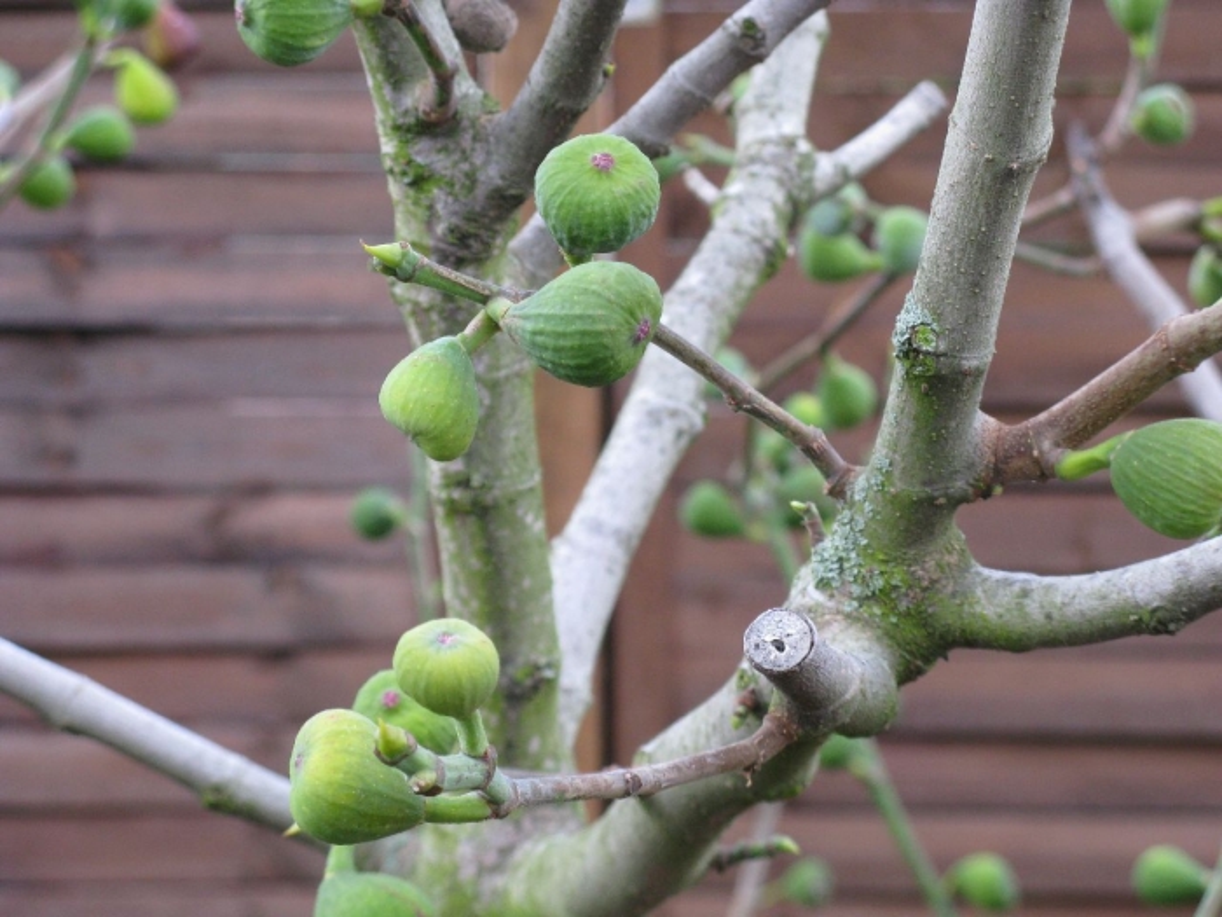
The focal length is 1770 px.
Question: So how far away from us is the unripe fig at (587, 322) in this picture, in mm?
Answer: approx. 409 mm

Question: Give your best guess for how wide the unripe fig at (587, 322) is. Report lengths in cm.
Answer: approx. 2.8 cm

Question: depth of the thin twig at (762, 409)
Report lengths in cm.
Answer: approx. 44.5 cm

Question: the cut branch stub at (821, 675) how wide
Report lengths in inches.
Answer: approx. 0.8 in

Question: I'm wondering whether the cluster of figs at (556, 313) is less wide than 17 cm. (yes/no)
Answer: yes

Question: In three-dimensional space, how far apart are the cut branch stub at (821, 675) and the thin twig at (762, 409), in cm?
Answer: approx. 6.8 cm

